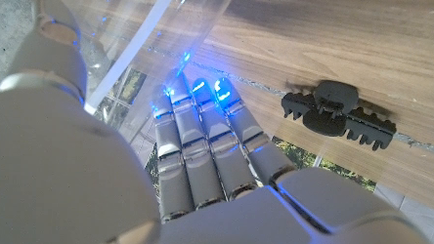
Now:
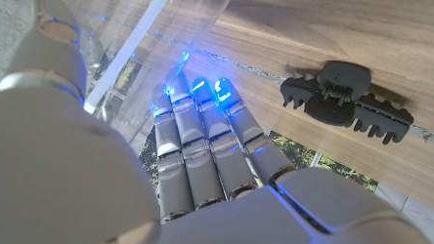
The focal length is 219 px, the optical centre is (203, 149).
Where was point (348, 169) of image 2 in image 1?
[347, 171]
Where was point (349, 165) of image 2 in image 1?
[348, 167]
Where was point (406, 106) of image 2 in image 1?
[390, 118]
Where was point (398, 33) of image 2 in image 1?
[376, 62]
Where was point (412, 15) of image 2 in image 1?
[384, 50]
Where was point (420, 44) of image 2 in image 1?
[394, 71]
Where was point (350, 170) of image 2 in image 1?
[349, 172]
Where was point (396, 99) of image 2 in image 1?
[382, 111]
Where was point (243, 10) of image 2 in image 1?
[247, 39]
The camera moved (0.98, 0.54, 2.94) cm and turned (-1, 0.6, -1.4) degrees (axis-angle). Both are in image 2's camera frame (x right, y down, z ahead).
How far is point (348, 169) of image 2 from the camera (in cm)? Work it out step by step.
Match in image 1: (347, 171)
Lens distortion: small
With the camera's turn undone = (347, 171) rotated by (1, -0.6, 1.4) degrees = (343, 170)
Disparity in x = 343 - 348 = -5 px, too small to triangulate
Estimated depth ≈ 43.5 cm
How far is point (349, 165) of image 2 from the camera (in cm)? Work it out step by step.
Match in image 1: (348, 167)
Lens distortion: small
With the camera's turn undone = (348, 167) rotated by (1, -0.6, 1.4) degrees = (344, 167)
Disparity in x = 344 - 349 = -5 px, too small to triangulate
Estimated depth ≈ 41.4 cm
